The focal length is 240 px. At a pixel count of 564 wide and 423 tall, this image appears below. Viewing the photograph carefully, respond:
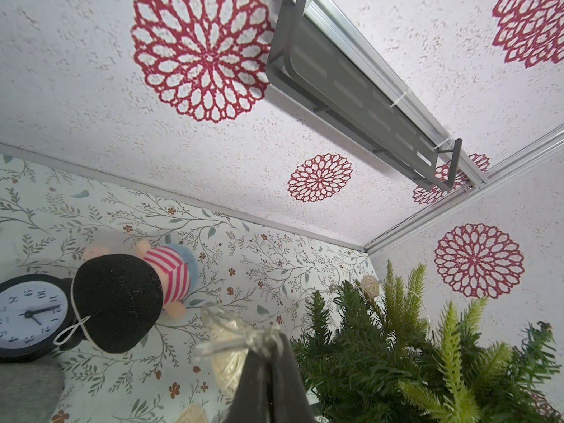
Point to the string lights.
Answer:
[230, 343]

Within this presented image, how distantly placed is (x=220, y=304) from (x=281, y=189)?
295 millimetres

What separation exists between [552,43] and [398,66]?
10.73 inches

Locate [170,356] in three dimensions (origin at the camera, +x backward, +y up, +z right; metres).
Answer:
(-0.363, -0.207, -0.171)

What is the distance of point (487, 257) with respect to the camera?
723mm

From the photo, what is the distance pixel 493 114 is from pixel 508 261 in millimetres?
398

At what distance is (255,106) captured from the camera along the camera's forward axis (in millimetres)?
442

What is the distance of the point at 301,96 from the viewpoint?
0.33m

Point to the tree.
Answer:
(394, 362)

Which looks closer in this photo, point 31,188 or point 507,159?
point 31,188

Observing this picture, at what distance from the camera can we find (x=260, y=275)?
0.54 metres

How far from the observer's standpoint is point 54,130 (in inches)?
15.75

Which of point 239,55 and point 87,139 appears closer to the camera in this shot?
point 239,55

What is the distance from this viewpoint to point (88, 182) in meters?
0.44

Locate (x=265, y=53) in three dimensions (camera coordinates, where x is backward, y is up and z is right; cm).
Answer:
(-37.7, 23.4, -2.7)

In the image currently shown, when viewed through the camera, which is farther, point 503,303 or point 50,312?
point 503,303

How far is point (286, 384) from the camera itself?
66 mm

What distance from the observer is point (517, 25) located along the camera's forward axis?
395 millimetres

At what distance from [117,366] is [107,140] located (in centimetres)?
35.9
